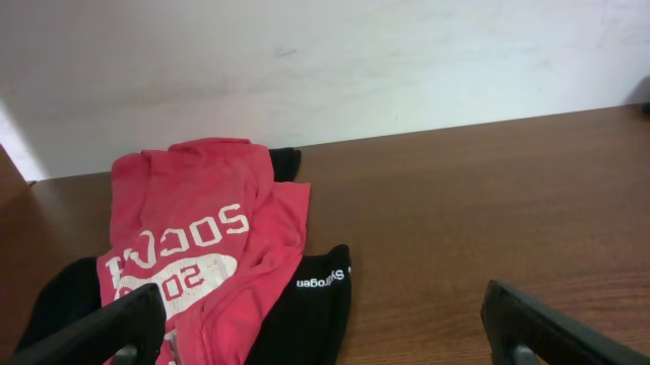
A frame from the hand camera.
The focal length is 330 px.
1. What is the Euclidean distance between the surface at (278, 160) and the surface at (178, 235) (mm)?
Estimated: 237 mm.
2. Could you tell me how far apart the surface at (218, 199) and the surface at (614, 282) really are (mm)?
~424 mm
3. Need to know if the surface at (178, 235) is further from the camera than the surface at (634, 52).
nope
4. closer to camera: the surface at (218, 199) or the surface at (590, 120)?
The closer one is the surface at (218, 199).
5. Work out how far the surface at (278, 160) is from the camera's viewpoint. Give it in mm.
Close to 566 mm.
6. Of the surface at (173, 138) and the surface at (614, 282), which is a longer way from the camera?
The surface at (173, 138) is further.
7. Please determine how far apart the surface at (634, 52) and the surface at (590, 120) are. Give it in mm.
It's about 131 mm.
